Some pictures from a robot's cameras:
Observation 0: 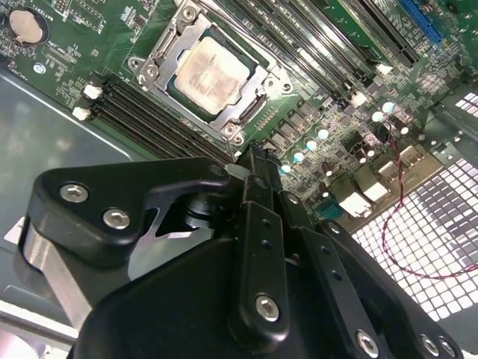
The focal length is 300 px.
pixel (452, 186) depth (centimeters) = 20
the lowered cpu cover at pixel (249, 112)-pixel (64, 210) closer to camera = pixel (64, 210)
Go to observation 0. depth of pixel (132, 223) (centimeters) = 7
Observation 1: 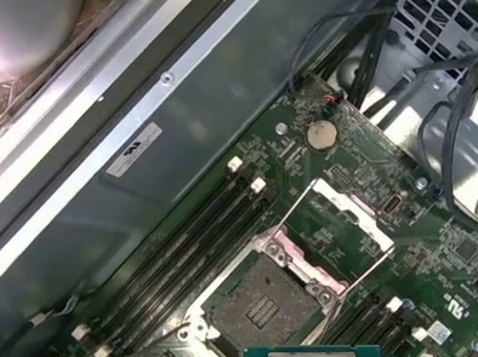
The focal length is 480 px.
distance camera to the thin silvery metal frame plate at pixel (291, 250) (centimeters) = 31
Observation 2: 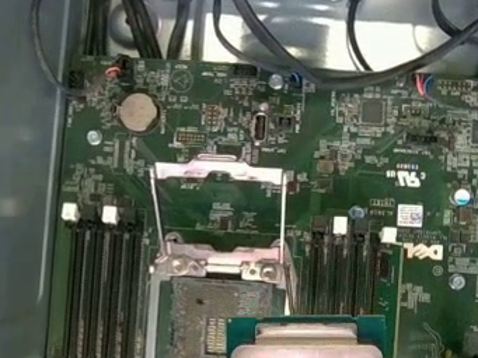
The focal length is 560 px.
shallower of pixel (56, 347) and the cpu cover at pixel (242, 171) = cpu cover at pixel (242, 171)
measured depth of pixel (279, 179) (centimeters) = 28
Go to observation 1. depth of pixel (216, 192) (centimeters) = 32
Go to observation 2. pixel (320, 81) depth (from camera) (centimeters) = 27
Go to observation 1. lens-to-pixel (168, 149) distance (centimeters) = 26
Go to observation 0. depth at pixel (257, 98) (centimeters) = 21
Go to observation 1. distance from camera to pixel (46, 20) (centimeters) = 35
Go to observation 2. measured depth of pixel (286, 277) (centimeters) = 28
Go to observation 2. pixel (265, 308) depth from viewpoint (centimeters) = 28
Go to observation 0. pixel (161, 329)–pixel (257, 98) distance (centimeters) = 18
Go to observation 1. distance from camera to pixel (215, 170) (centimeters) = 33
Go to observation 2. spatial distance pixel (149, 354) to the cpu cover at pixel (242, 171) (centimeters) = 11
